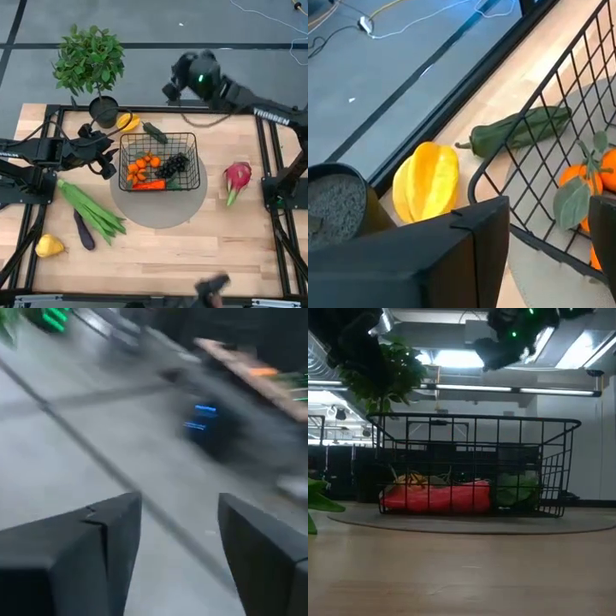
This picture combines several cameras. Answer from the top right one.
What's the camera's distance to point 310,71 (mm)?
The depth is 2506 millimetres.
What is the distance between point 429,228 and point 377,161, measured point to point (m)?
About 1.696 metres apart.
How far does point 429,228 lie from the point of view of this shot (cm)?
I'd estimate 6.5 centimetres.
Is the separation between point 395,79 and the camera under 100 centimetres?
no
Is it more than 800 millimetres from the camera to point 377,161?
yes
